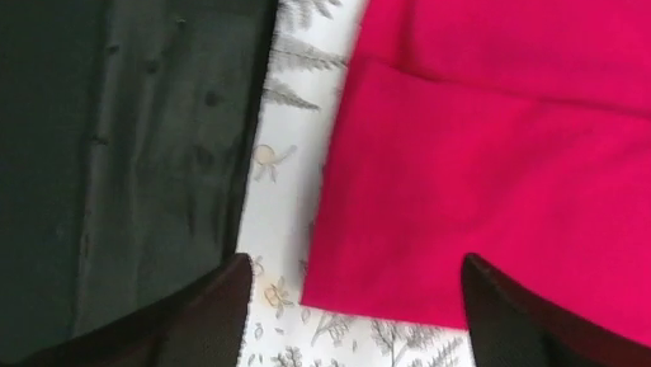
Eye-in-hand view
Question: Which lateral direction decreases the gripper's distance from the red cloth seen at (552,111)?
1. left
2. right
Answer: 2. right

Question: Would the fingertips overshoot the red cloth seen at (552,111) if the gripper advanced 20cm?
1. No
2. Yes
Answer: 2. Yes

